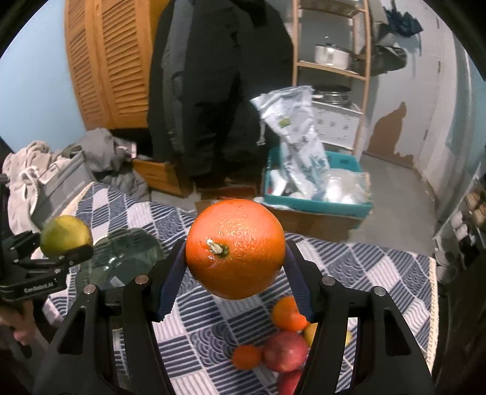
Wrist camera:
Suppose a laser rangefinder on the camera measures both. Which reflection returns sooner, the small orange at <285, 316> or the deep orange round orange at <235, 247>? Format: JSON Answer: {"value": "the deep orange round orange"}
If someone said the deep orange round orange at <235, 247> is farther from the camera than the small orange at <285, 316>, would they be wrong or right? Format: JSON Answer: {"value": "wrong"}
